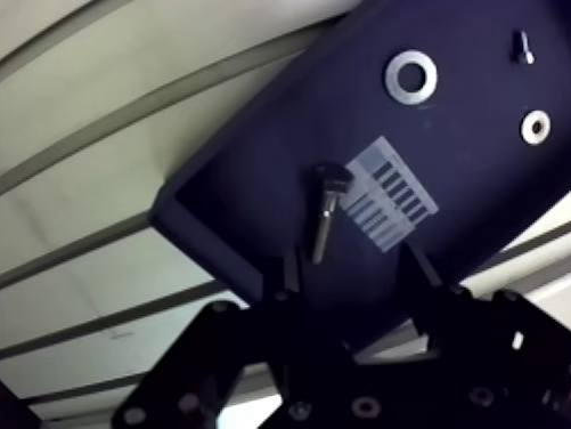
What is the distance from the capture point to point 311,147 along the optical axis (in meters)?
0.189

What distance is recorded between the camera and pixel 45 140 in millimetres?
182

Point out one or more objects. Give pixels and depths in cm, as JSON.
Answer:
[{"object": "large washer", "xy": [410, 77], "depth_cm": 17.6}, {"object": "black tray", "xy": [456, 148], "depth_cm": 19.3}, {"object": "white barcode label", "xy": [391, 194], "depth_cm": 20.2}, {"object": "dark bolt", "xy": [326, 211], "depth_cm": 19.2}, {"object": "small screw", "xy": [523, 47], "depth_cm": 16.5}, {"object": "smaller washer", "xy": [535, 124], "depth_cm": 18.9}]

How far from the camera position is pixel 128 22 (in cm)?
16.2

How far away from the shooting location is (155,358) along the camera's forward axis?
253 millimetres

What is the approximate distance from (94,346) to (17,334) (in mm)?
56

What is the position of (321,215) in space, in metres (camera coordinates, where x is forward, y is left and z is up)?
(0.194, -0.016, 0.000)

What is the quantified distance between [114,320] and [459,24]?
0.242m

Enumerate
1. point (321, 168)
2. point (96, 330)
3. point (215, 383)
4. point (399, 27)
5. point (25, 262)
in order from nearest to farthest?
point (215, 383) < point (399, 27) < point (321, 168) < point (25, 262) < point (96, 330)

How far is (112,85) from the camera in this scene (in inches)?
6.86

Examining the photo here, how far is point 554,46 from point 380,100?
9.6cm

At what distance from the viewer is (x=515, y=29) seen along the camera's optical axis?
167 mm

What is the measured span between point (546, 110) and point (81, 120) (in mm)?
223

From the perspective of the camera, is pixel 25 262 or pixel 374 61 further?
pixel 25 262

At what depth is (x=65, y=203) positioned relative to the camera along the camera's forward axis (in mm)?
200

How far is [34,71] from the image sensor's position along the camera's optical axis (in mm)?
167

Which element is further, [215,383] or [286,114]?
[286,114]

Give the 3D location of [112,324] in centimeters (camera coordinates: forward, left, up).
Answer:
(24.2, 10.3, -6.6)
